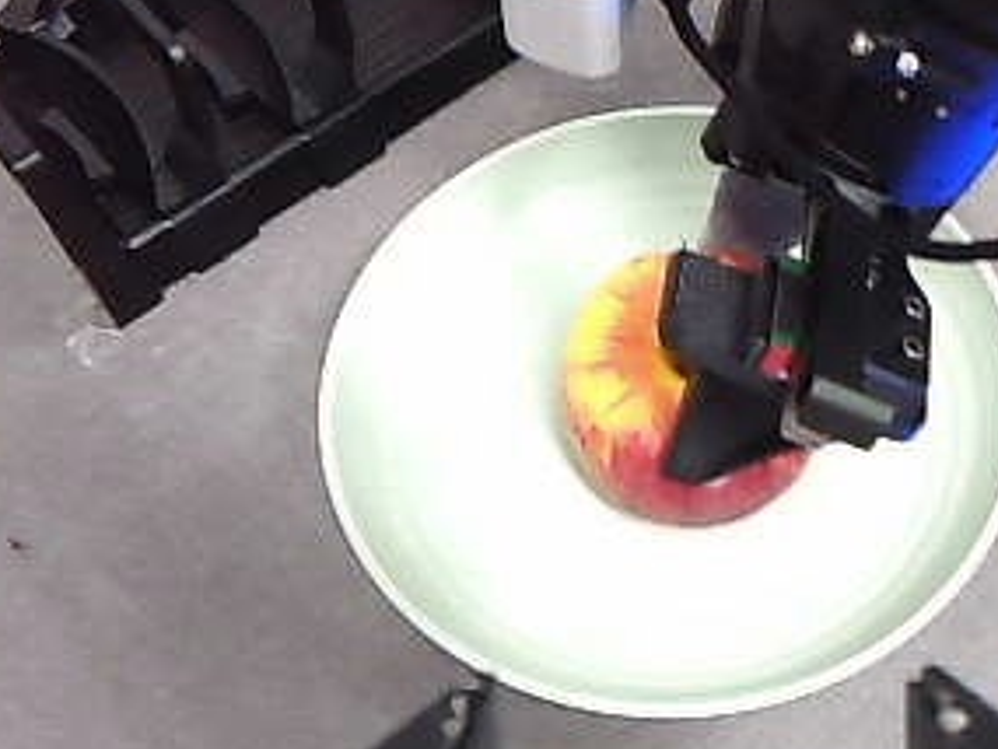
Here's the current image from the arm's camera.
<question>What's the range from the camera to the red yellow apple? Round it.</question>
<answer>0.43m.</answer>
